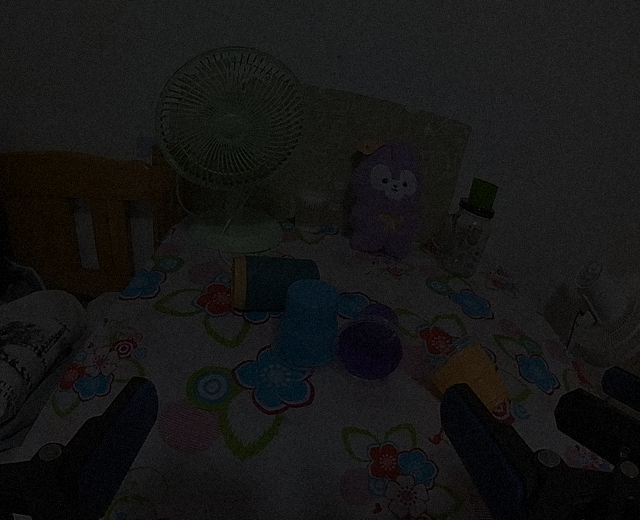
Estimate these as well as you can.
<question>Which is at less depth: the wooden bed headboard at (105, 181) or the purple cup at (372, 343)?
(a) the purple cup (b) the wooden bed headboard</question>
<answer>a</answer>
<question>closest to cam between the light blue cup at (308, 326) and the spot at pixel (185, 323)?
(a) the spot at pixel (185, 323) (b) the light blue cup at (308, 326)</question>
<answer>b</answer>
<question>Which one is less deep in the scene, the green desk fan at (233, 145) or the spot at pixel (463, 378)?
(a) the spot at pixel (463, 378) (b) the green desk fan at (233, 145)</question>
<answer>a</answer>
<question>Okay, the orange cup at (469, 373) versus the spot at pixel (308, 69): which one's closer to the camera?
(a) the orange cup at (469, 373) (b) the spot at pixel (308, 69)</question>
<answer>a</answer>
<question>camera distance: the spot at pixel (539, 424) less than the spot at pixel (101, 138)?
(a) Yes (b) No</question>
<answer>a</answer>
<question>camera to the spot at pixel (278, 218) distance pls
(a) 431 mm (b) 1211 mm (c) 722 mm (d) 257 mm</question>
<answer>c</answer>
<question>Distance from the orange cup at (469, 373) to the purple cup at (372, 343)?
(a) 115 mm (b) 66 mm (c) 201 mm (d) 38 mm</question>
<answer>a</answer>
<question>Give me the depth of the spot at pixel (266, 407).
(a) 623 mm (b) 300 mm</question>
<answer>b</answer>
